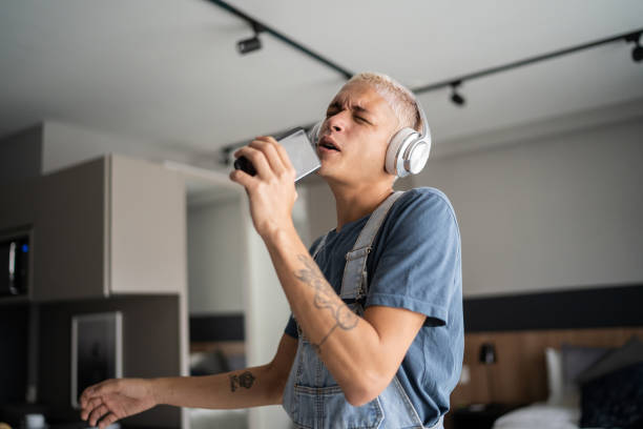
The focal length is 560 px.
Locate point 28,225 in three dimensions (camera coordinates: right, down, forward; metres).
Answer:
(-1.81, 0.07, 3.50)

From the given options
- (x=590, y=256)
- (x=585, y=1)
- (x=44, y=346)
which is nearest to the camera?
(x=585, y=1)

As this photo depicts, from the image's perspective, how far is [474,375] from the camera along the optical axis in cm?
514

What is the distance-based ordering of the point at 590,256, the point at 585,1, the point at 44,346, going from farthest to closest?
the point at 590,256, the point at 44,346, the point at 585,1

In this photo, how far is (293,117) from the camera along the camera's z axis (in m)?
4.37

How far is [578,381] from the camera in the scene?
165 inches

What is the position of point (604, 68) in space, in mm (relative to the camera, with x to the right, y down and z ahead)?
(1925, -989, 3840)

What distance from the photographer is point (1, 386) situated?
396cm

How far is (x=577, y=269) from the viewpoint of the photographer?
4781 millimetres

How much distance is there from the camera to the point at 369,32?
3.06m

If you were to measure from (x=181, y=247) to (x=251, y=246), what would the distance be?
2.06 ft

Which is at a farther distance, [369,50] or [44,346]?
[44,346]

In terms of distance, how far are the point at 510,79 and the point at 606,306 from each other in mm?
2080

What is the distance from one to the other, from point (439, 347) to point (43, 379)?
3825mm

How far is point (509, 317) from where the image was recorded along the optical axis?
16.5ft

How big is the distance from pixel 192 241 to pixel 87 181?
2.38ft

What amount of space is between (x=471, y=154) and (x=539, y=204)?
0.80 m

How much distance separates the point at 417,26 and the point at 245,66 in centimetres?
107

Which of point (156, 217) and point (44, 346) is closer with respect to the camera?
point (156, 217)

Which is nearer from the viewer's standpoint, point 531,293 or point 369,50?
point 369,50

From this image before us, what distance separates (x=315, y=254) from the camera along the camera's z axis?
1183 millimetres

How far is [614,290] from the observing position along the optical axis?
459cm

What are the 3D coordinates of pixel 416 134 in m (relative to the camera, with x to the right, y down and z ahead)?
(0.19, -0.16, 1.12)
